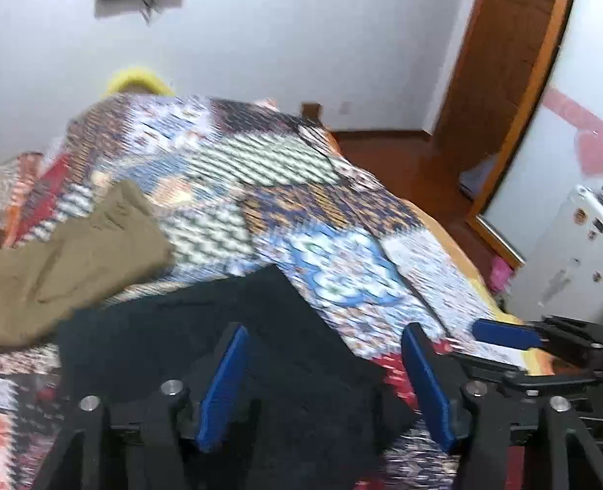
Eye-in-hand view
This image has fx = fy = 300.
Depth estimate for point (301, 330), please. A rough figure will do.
0.25 m
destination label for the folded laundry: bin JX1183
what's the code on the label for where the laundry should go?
the label's code is JX1183.
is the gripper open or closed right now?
it looks open
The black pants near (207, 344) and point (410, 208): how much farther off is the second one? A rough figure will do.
0.26 m
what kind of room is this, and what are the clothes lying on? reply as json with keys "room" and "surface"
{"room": "bedroom", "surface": "bed with a patchwork-patterned cover"}
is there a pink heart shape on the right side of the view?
yes, there's a pink heart on the pale surface at the right.
